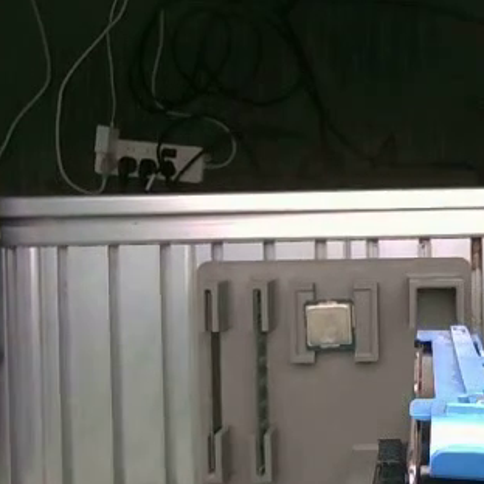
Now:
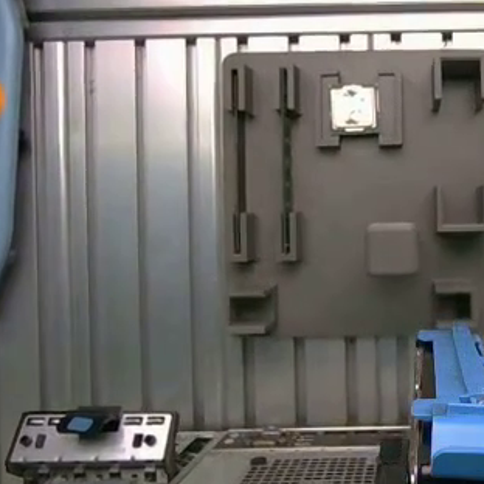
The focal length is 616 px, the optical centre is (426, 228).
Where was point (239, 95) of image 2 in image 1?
[213, 314]
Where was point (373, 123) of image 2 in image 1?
[348, 339]
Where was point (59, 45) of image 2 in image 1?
[32, 251]
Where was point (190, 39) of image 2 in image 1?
[163, 245]
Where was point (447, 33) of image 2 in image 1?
[425, 239]
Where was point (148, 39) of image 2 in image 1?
[121, 245]
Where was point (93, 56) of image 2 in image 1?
[66, 261]
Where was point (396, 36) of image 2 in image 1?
[373, 241]
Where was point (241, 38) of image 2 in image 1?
[215, 243]
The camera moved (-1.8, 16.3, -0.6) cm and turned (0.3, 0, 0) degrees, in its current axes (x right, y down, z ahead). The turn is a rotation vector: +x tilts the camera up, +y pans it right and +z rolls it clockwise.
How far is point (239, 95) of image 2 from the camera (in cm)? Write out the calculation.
In image 1: (213, 314)
Lens distortion: small
Without the rotation = (213, 314) rotated by (-0.3, 0, 0) degrees = (213, 317)
Shift in y = 317 − 95 = 222 px
Pixels from centre = 317 − 228 = 89 px
Depth = (focal length × move down − pixels from centre × move ahead) ÷ shift = (616 × 16.3 − 89 × (-0.6)) ÷ 222 = (10040.8 − (-53.4)) ÷ 222 = 10094.2 ÷ 222 = 45.5 cm
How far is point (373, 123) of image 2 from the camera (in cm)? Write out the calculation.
In image 1: (348, 339)
Lens distortion: small
Without the rotation = (348, 339) rotated by (-0.3, 0, 0) degrees = (348, 342)
Shift in y = 342 − 123 = 219 px
Pixels from centre = 342 − 228 = 114 px
Depth = (focal length × move down − pixels from centre × move ahead) ÷ shift = (616 × 16.3 − 114 × (-0.6)) ÷ 219 = (10040.8 − (-68.4)) ÷ 219 = 10109.2 ÷ 219 = 46.2 cm
